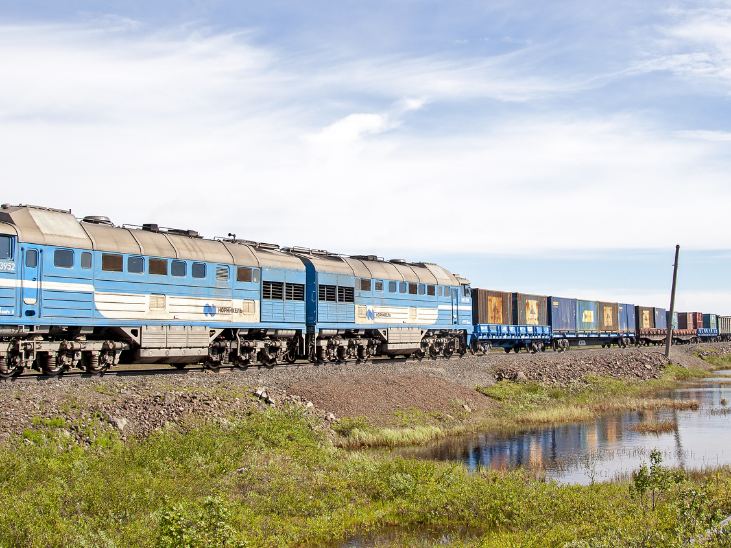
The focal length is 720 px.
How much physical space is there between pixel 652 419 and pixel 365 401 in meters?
14.7

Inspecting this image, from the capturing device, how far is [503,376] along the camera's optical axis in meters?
41.8

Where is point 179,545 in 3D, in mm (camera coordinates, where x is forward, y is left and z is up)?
(8456, 2201, -3208)

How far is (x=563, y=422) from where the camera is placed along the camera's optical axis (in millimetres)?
33323

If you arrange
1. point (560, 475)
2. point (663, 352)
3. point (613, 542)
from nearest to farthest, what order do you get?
1. point (613, 542)
2. point (560, 475)
3. point (663, 352)

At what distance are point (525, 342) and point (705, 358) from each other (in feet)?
89.4

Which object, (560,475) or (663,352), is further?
(663,352)

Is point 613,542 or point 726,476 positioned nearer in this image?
point 613,542

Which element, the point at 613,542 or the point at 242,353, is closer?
the point at 613,542

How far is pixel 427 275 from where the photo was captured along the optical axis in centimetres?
4518

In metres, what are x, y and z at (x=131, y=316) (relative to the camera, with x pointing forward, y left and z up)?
(24.43, 8.05, -1.49)

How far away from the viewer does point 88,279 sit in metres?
22.8

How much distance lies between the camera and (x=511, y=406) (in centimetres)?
3549

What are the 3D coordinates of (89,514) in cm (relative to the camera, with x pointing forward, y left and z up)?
(1391, 540, -471)

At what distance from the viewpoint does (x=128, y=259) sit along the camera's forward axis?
24265 mm

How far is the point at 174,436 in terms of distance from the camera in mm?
19532

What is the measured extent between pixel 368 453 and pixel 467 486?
6.39 m

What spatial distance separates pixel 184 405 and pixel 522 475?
10083 millimetres

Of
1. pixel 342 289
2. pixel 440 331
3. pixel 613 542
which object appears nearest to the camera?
pixel 613 542

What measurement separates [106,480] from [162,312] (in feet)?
35.5

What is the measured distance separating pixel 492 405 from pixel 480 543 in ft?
73.3

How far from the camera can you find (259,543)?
13.9 meters

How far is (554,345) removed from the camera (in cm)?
6651
